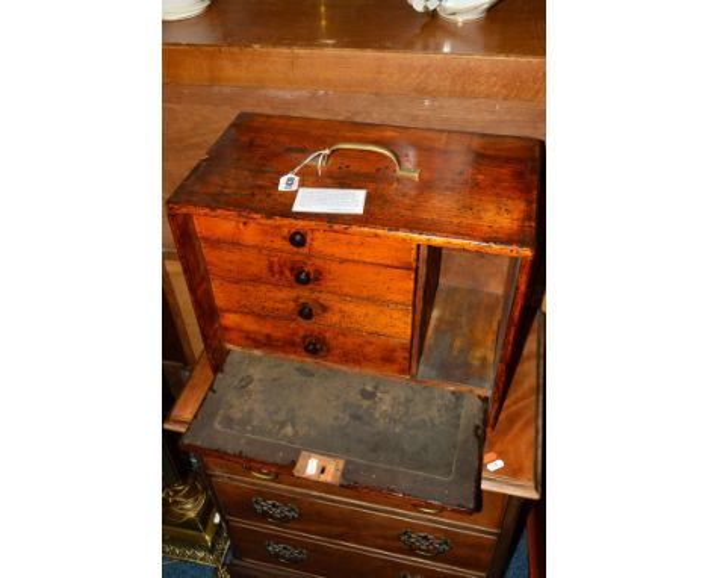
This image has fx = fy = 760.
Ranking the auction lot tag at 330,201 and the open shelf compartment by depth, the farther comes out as the open shelf compartment.
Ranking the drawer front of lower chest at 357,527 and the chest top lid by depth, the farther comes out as the drawer front of lower chest.
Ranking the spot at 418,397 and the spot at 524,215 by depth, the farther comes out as the spot at 418,397.
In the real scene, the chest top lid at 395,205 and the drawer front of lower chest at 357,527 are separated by 0.534 m, point to point.
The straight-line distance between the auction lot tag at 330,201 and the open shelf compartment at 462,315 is 0.377 m.
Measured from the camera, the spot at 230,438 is 1.051 m away.
